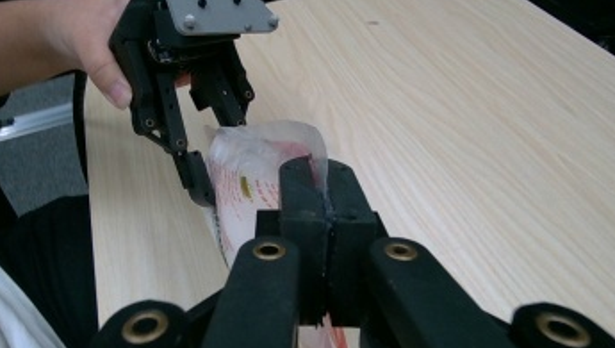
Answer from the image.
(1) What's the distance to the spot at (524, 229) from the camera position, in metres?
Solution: 0.335 metres.
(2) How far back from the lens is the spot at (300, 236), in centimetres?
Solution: Depth: 8.1 centimetres.
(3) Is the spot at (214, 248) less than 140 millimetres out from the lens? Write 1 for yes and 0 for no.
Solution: 0
